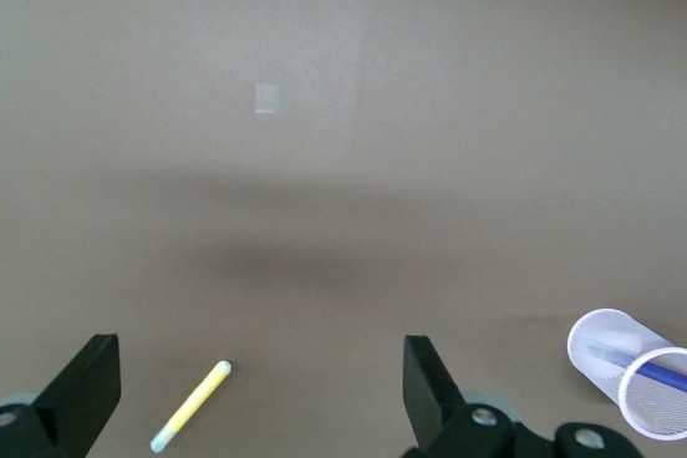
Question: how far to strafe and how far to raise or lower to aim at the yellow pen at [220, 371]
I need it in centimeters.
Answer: 6.9 cm to the left, then 19.6 cm down

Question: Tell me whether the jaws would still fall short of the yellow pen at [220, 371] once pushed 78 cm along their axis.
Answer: no

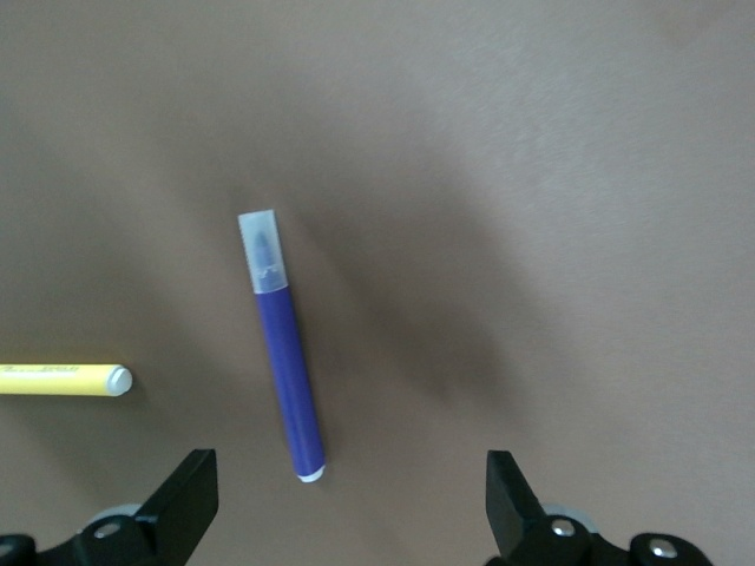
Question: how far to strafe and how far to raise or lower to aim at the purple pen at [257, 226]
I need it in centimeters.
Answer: 4.3 cm to the left, then 8.6 cm up

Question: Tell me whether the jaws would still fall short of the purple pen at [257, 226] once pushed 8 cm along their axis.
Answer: no

